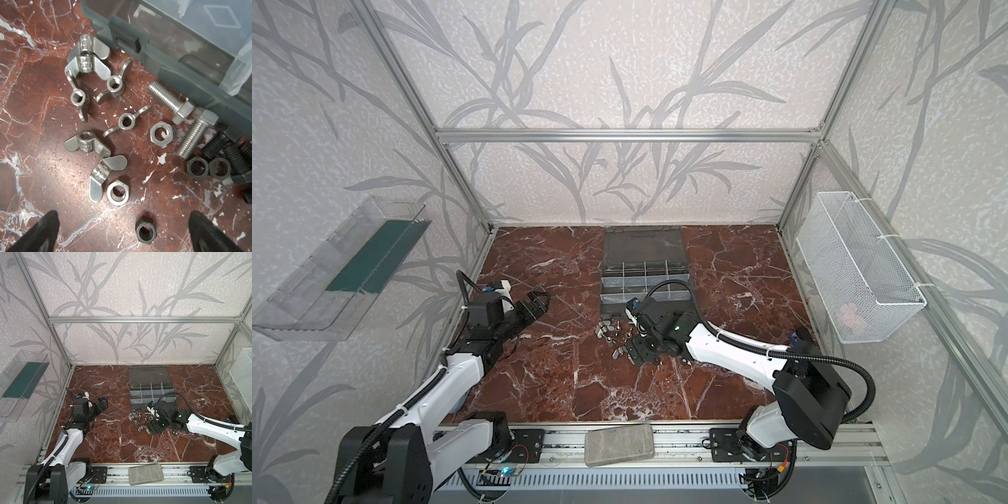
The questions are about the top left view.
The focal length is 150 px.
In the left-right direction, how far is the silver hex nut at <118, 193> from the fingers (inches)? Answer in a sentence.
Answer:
In the left-right direction, the silver hex nut at <118, 193> is displaced from the claw by 0.1 inches left.
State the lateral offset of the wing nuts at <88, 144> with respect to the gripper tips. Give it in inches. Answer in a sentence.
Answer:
Measured sideways from the fingers, the position of the wing nuts at <88, 144> is 1.4 inches left.
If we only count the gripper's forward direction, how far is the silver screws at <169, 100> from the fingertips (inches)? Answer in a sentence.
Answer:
The silver screws at <169, 100> lie ahead of the gripper tips, along the gripper axis, by 3.5 inches.
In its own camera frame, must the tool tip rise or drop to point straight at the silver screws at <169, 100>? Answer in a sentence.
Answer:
In the wrist camera frame, the gripper points at the silver screws at <169, 100> by going up.
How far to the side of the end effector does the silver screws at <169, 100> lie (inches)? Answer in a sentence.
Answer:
The lateral offset of the silver screws at <169, 100> from the gripper fingertips is 2.0 inches right.
